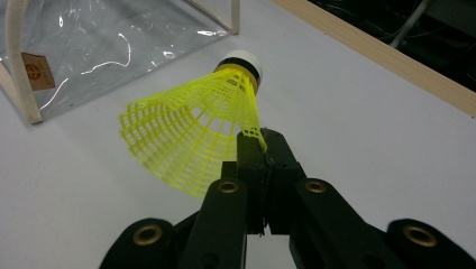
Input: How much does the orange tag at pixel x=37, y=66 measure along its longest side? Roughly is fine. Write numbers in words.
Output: twenty-eight millimetres
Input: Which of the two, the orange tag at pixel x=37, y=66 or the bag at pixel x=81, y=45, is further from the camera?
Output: the bag
